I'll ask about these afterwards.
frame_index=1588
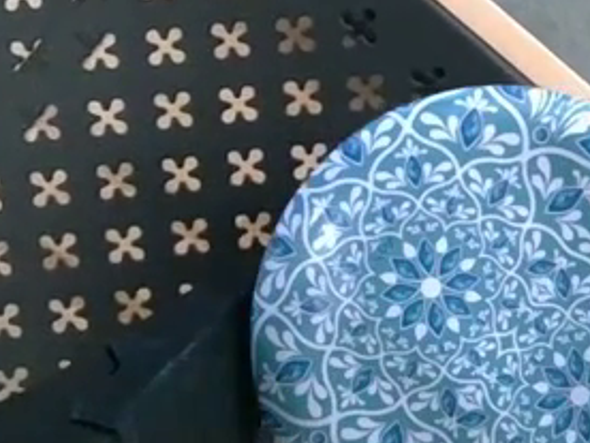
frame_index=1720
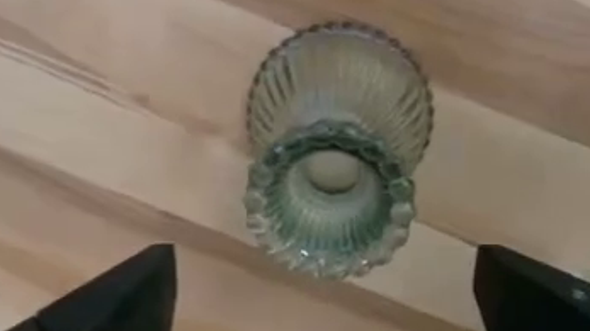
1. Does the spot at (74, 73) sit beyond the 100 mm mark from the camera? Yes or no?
yes
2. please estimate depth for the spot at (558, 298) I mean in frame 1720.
about 80 mm
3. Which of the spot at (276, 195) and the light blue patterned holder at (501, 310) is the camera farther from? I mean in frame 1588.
the spot at (276, 195)
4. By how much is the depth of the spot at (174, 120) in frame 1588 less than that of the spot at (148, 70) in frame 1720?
83 mm
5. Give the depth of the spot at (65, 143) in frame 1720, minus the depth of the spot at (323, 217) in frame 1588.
139 mm
